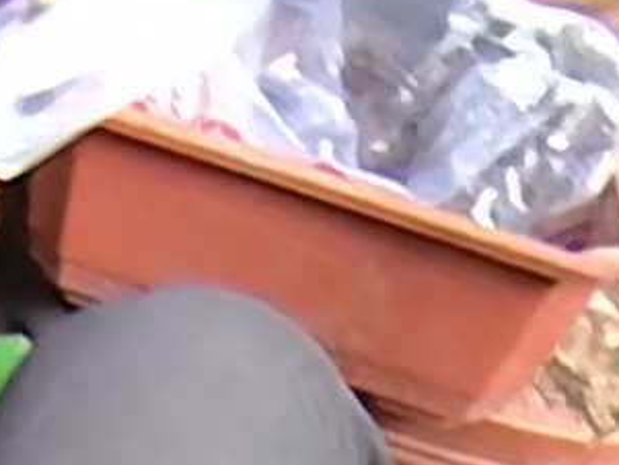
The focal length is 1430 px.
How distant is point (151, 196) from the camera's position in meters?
0.569

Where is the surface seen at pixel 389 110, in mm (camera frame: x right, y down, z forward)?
(36, -56, 660)

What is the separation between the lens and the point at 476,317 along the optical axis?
0.581m

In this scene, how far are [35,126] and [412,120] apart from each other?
8.97 inches

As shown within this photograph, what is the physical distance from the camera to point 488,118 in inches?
25.27

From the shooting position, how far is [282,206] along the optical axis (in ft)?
1.857

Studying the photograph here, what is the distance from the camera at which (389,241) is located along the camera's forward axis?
57.0 cm

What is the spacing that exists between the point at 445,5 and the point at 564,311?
0.147 meters

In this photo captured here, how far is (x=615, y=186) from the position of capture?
0.629 meters

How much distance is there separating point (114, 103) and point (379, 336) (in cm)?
15.0

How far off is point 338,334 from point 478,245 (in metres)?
0.070

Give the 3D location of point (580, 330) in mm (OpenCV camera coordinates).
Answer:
(131, 48, 716)

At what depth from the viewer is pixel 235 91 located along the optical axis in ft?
1.978

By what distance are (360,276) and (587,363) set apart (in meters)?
0.185

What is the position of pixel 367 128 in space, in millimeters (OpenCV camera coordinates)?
(26, -48, 666)

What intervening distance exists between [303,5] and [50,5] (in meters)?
0.162

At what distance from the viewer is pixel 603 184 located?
635 millimetres

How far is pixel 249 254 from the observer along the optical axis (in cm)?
58.0
